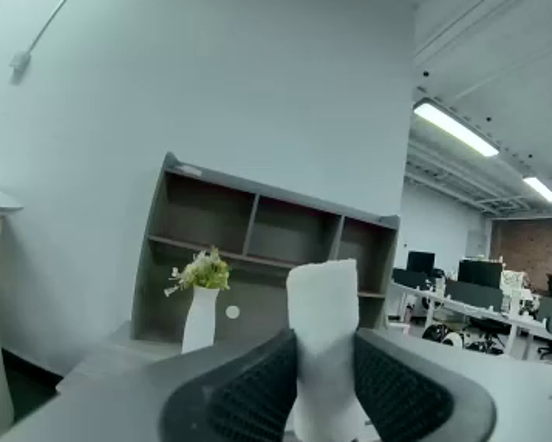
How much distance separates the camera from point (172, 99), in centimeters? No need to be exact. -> 83 cm.
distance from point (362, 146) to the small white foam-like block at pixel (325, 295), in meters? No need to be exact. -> 1.00 m.
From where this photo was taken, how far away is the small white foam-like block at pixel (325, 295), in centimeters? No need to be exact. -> 10 cm.
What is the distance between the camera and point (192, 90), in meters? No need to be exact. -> 0.85 m.
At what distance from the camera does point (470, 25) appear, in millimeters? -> 987 mm.
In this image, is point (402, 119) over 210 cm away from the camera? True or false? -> False.
